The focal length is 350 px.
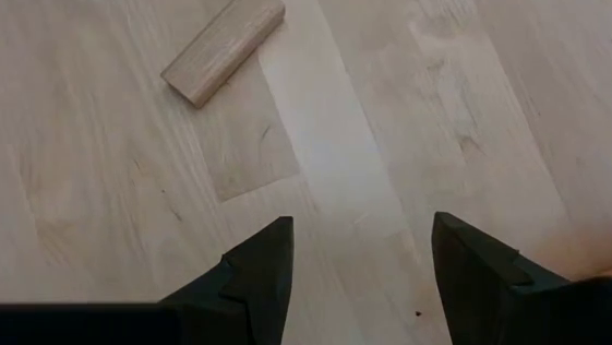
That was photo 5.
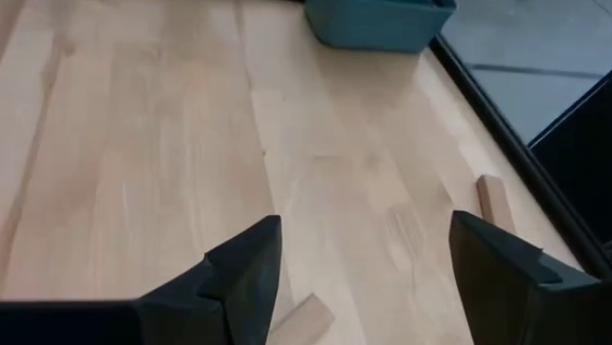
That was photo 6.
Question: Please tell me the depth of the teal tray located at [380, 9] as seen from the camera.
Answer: About 0.446 m

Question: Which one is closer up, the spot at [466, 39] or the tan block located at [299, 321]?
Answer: The tan block located at [299, 321]

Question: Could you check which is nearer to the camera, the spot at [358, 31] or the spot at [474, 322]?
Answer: The spot at [474, 322]

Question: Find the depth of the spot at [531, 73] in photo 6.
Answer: About 2.413 m

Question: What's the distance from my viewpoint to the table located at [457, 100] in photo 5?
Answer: About 0.209 m

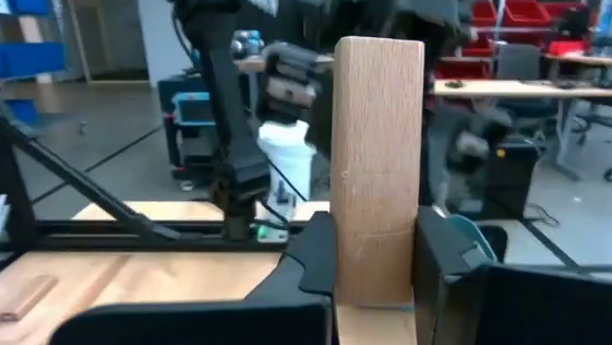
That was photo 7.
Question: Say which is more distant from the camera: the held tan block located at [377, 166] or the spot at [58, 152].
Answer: The spot at [58, 152]

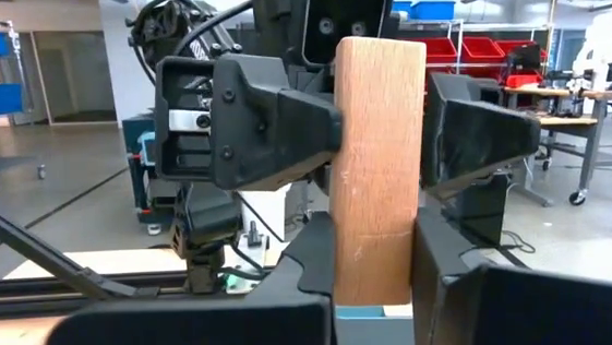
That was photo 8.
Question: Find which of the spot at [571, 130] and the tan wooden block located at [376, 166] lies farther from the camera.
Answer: The spot at [571, 130]

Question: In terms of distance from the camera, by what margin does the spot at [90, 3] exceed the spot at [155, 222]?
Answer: About 2.000 m

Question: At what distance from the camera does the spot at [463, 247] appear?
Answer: About 0.078 m

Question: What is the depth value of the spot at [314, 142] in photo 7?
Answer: About 0.254 m

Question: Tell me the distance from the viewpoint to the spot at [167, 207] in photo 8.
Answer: About 2.688 m

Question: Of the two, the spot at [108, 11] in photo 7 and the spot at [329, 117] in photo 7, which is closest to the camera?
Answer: The spot at [329, 117] in photo 7

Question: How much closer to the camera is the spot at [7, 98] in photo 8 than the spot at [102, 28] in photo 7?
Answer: 1.531 m

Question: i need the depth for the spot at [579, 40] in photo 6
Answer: About 2.972 m

